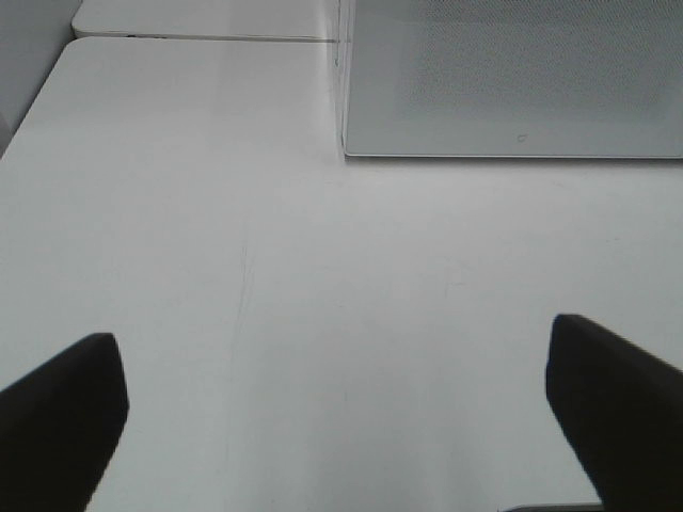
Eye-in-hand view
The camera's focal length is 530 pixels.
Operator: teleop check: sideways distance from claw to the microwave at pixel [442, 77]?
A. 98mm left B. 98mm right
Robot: B. 98mm right
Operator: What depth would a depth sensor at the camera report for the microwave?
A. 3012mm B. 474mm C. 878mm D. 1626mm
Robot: B. 474mm
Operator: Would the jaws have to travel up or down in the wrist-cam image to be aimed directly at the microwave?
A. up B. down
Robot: A. up
